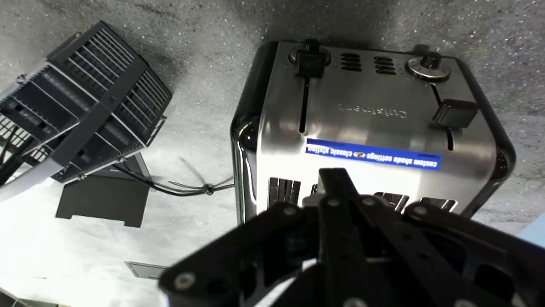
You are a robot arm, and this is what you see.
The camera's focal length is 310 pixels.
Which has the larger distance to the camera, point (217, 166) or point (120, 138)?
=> Point (217, 166) is more distant.
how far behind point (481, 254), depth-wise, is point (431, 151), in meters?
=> It's 0.19 m deeper.
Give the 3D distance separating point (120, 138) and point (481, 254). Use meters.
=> Around 0.46 m.
